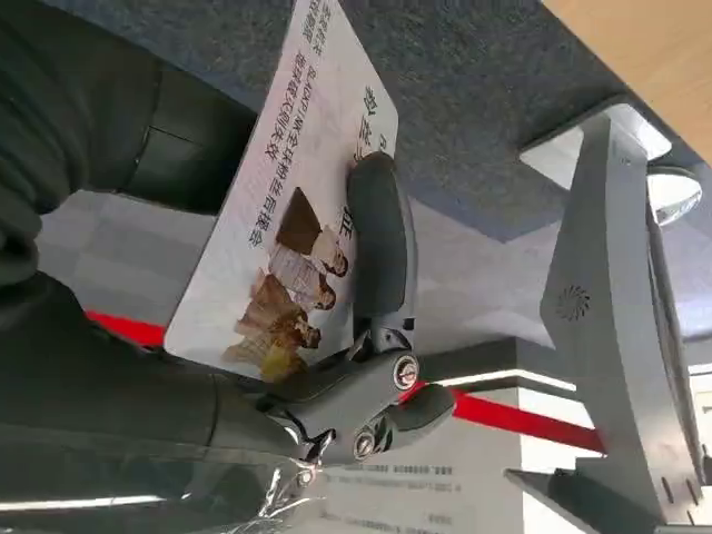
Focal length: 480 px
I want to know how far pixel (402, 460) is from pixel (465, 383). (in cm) 59.5 centimeters
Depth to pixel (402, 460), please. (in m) 2.761 meters
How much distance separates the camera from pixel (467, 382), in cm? 291.4 centimeters
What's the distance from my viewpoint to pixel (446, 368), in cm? 305.3 centimeters
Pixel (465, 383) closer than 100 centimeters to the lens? no
